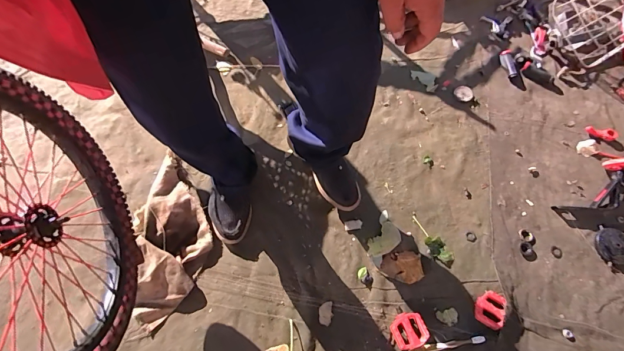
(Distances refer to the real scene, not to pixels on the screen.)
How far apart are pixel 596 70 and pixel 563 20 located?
23.1 centimetres

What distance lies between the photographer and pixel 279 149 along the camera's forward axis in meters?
1.017

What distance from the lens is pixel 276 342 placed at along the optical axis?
0.788 m

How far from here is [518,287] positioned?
2.662 ft

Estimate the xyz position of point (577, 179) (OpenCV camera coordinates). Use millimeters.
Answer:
(732, 12, 913)

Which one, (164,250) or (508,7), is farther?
(508,7)

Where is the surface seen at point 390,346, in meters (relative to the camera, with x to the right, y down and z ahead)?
(0.184, 0.397, 0.777)

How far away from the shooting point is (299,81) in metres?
0.546

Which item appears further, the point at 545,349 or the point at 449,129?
the point at 449,129

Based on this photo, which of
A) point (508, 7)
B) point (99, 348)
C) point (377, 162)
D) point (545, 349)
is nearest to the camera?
point (99, 348)

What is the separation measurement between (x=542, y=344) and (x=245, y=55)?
1.158 m

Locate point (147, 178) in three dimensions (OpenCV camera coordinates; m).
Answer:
(-0.457, 0.009, 0.984)

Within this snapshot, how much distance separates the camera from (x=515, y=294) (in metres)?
0.801

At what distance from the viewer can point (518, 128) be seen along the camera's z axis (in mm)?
1013

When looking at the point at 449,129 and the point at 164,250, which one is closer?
the point at 164,250

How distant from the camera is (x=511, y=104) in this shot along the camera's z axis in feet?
3.460

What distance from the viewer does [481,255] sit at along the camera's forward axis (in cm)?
85.2

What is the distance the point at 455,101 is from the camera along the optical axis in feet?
3.497

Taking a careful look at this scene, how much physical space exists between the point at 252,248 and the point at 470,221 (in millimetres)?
582

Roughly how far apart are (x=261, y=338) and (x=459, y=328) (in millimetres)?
464

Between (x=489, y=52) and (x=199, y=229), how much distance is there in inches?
42.77

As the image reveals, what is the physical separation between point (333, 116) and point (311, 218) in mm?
426

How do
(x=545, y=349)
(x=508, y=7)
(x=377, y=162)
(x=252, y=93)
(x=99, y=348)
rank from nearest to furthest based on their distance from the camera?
1. (x=99, y=348)
2. (x=545, y=349)
3. (x=377, y=162)
4. (x=252, y=93)
5. (x=508, y=7)
